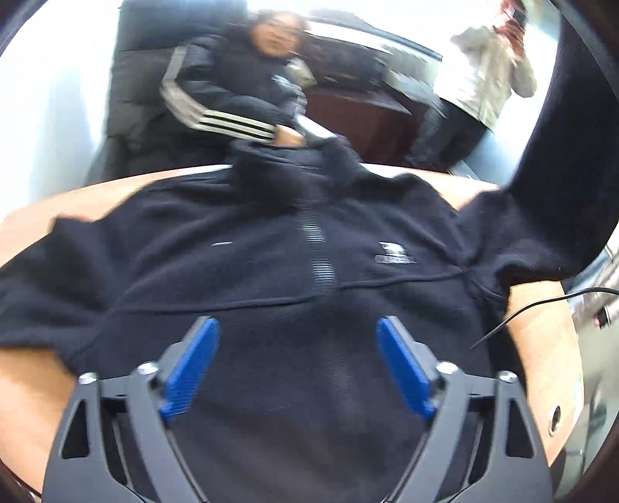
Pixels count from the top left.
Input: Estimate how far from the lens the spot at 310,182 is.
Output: approximately 339 mm
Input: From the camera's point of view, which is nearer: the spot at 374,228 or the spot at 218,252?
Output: the spot at 218,252
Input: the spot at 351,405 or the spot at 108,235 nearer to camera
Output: the spot at 351,405
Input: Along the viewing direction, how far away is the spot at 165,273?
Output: approximately 234 mm
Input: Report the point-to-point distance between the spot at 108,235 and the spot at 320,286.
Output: approximately 288 mm
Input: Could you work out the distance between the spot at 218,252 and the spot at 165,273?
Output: approximately 67 mm
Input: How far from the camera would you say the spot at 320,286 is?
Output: approximately 256 mm
